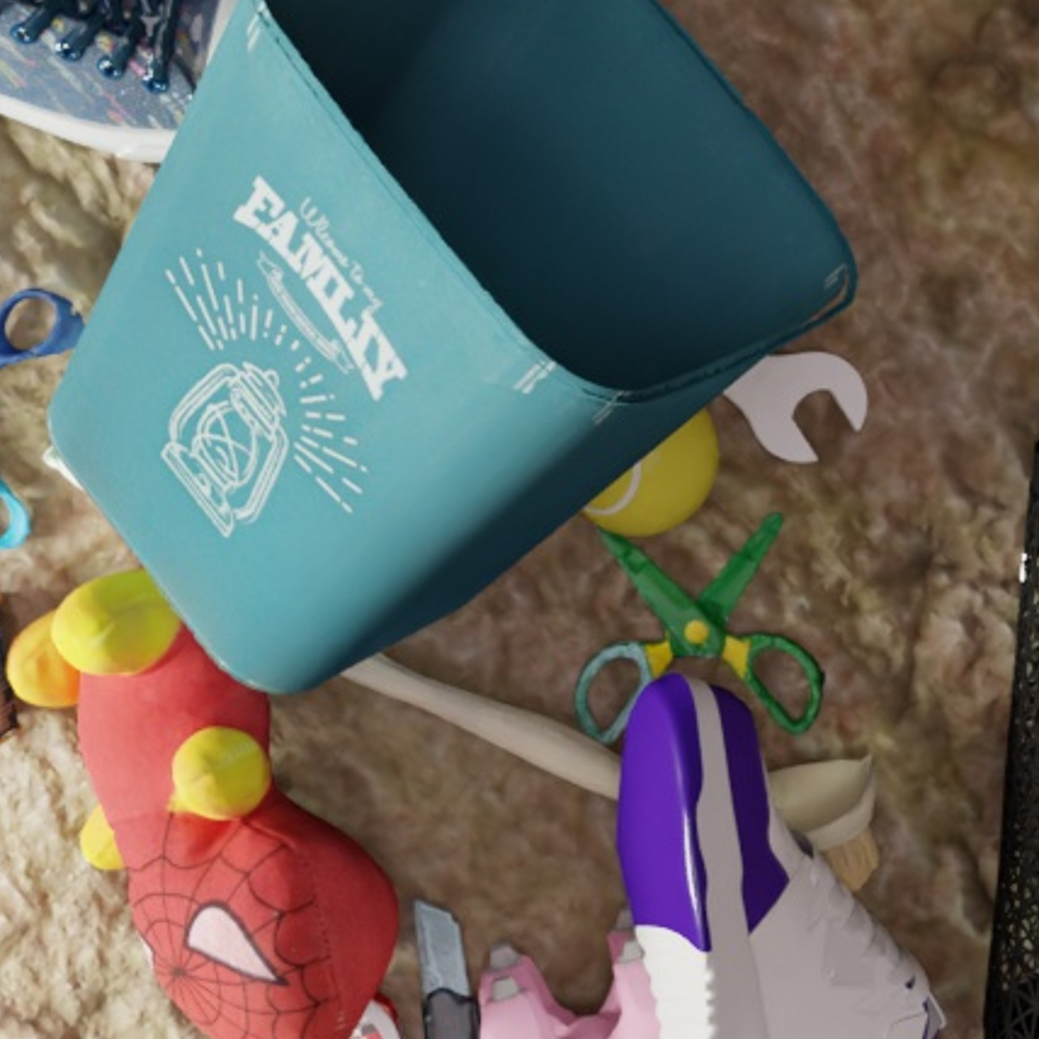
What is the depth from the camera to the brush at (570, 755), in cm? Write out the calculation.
Opposite edges: (350, 667), (879, 864)
Physical size across the line of sight ≈ 23.3 cm
Size in the image = √((879 − 350)² + (864 − 667)²) = 564 px
Focal length ≈ 2230 px
Distance = focal length × physical size ÷ size in the image = 2230 × 23.3 ÷ 564 = 92.1 cm
